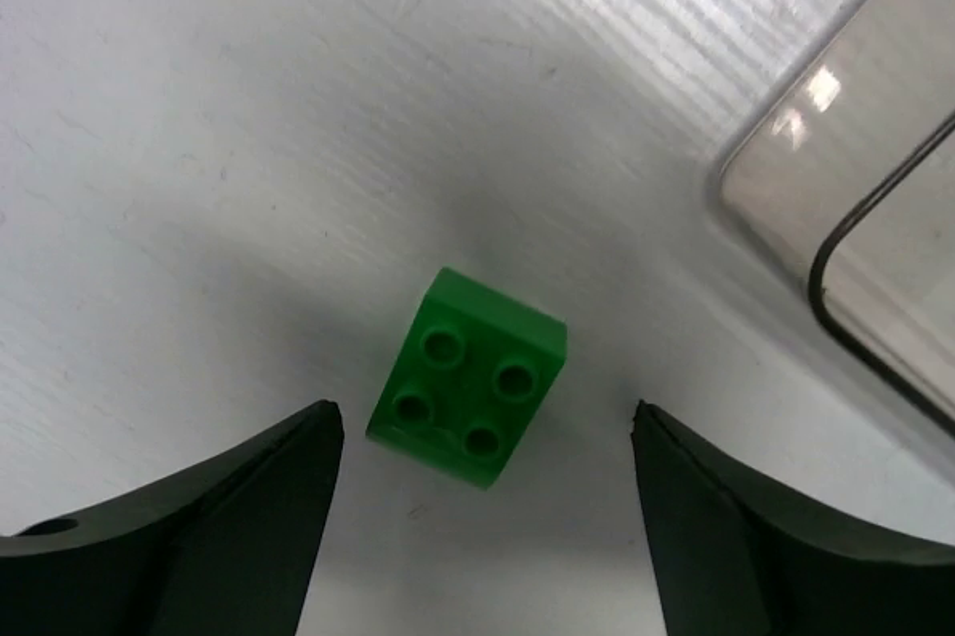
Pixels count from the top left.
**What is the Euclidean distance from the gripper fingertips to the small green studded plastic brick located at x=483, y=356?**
approx. 28 millimetres

